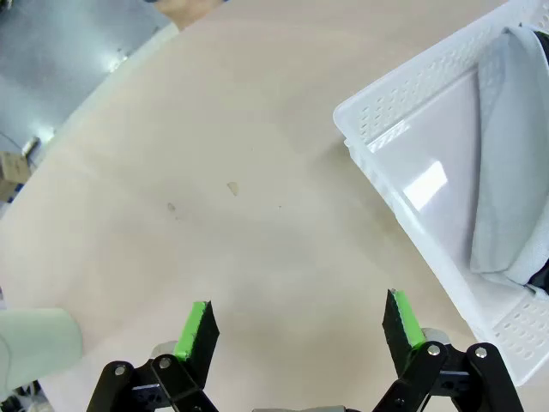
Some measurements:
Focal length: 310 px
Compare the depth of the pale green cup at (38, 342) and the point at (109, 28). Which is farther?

the point at (109, 28)

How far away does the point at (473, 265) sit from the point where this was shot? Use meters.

0.215 m.

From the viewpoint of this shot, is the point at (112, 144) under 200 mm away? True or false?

false

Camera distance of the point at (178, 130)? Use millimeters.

Its depth is about 279 mm.

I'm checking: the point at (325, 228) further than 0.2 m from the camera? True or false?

true

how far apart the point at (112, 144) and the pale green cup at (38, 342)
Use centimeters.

Estimated: 21.6 cm.

